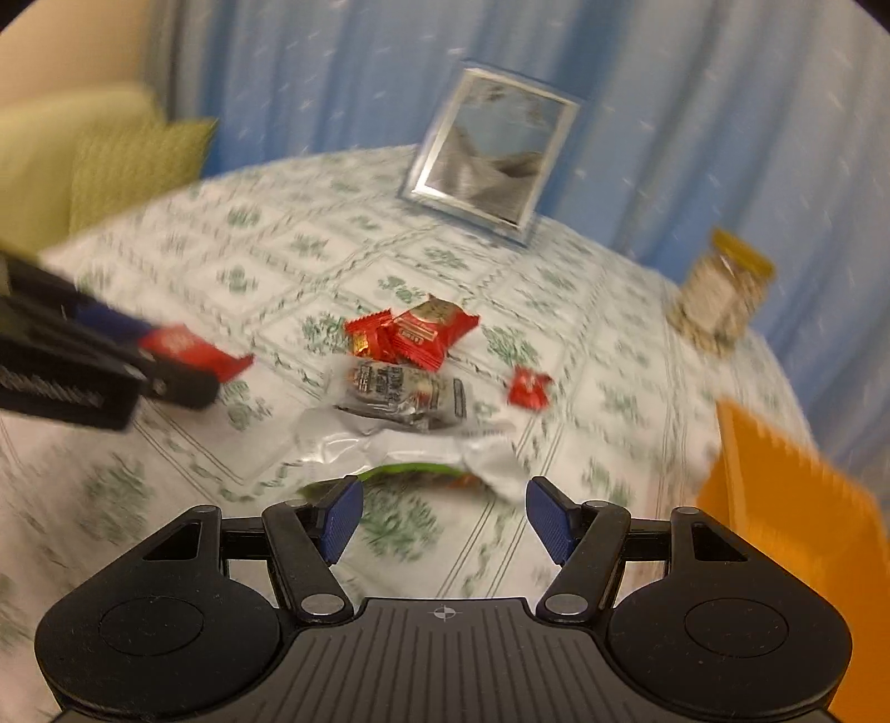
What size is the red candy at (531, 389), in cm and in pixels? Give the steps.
Real size ~ 2.3 cm
Opposite edges: (511, 383), (545, 393)
Size in the image = sqrt((545 - 511)**2 + (393 - 383)**2) = 35 px
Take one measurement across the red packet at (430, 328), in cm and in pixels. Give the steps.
Real size ~ 3.5 cm
Opposite edges: (409, 309), (450, 346)
Size in the image = sqrt((450 - 409)**2 + (346 - 309)**2) = 55 px
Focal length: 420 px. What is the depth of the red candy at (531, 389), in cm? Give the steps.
Distance from the camera = focal length * real size / size in the image = 420 * 2.3 / 35 = 27.6 cm
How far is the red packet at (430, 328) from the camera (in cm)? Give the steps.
Distance from the camera = focal length * real size / size in the image = 420 * 3.5 / 55 = 26.7 cm
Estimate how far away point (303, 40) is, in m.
0.66
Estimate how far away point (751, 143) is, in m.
0.48
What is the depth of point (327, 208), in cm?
42.2
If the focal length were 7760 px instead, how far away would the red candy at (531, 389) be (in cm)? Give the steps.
Distance from the camera = focal length * real size / size in the image = 7760 * 2.3 / 35 = 509.9 cm
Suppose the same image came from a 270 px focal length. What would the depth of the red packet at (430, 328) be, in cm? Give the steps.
Distance from the camera = focal length * real size / size in the image = 270 * 3.5 / 55 = 17.2 cm
